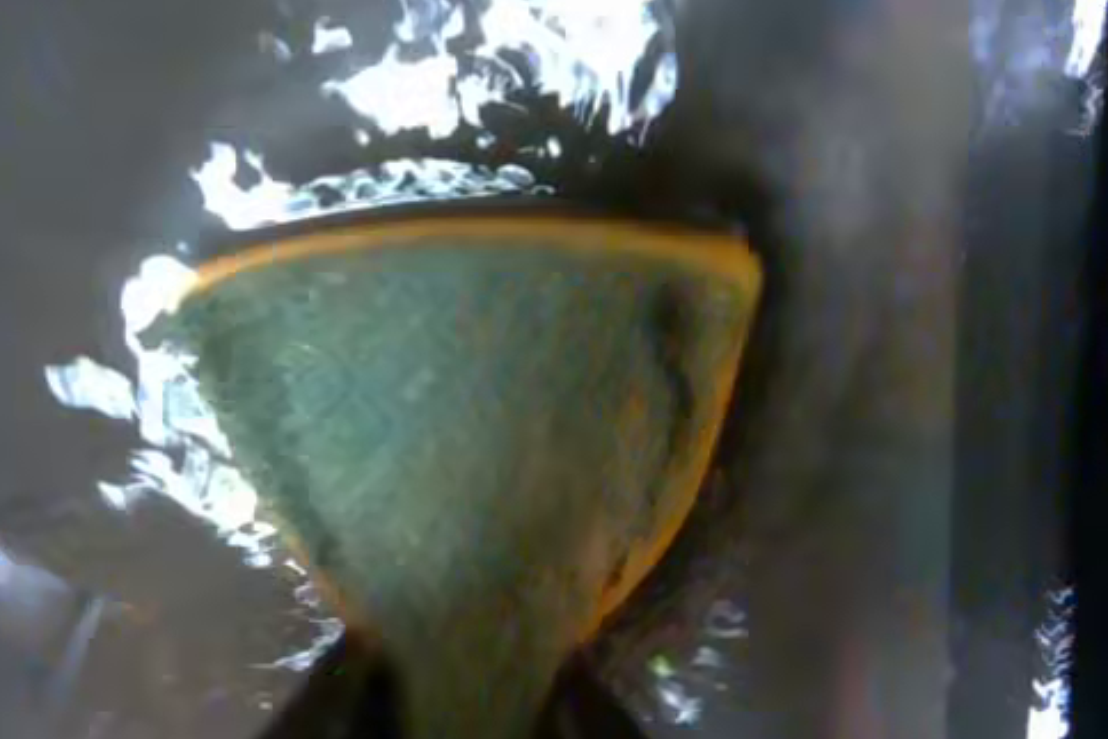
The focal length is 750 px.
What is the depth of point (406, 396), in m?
0.081
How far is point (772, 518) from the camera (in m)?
0.089
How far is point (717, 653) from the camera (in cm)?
9.5
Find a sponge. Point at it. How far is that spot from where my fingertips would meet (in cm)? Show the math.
Where the fingertips would meet: at (447, 661), depth ≈ 9.5 cm
Sponge: at (456, 415), depth ≈ 8.0 cm
Forward = object depth - fingertip depth = 8.0 - 9.5 = -1.5 cm
Right of the fingertips ≈ 0.1 cm
Down from the fingertips ≈ -3.2 cm
Distance = √(forward² + right² + down²) = √((-1.5)² + 0.1² + (-3.2)²) = 3.5 cm
